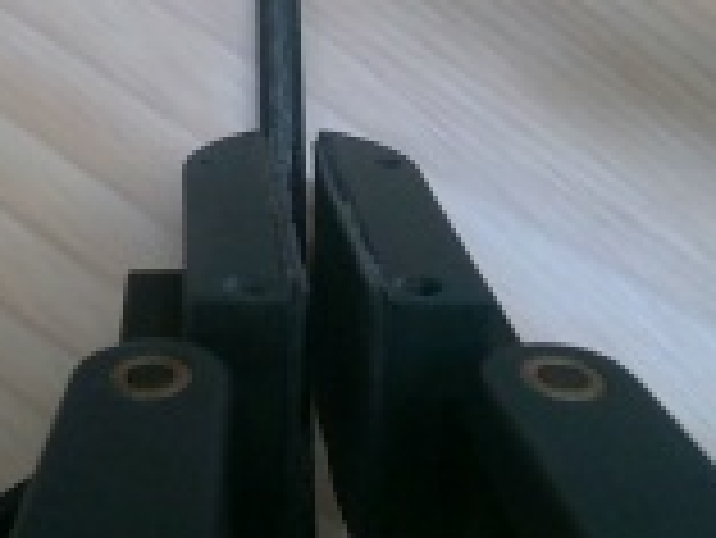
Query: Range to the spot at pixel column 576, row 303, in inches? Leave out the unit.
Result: 4.6
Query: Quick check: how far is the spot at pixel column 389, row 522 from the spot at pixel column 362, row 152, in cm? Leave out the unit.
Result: 3.4
